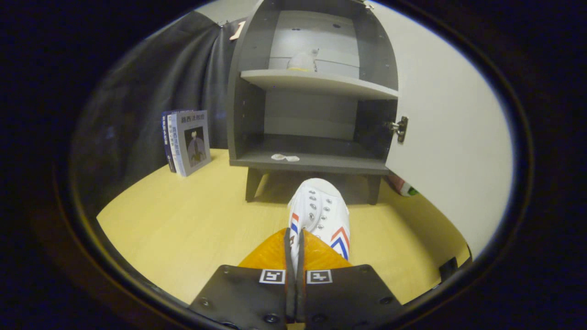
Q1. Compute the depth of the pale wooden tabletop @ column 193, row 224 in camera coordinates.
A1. 9.8 inches.

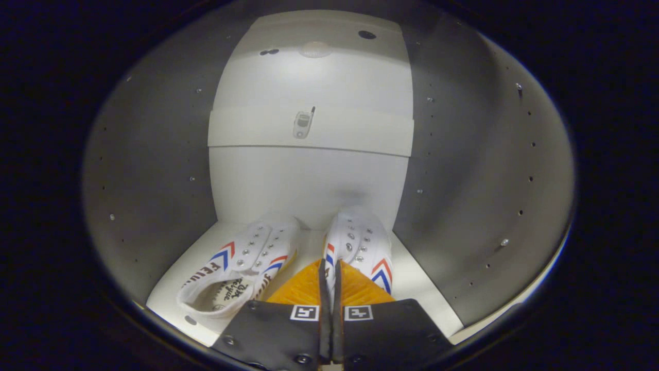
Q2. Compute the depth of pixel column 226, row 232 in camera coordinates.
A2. 9.6 inches.

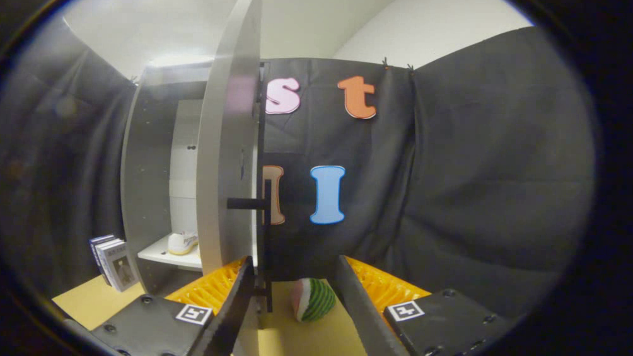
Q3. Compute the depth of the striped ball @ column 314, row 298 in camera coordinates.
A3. 23.9 inches.

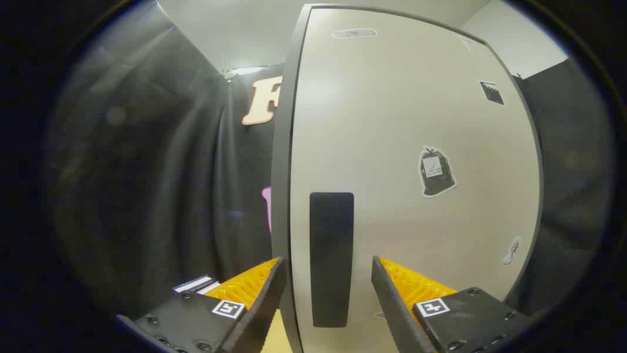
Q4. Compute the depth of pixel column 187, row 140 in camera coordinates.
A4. 25.9 inches.

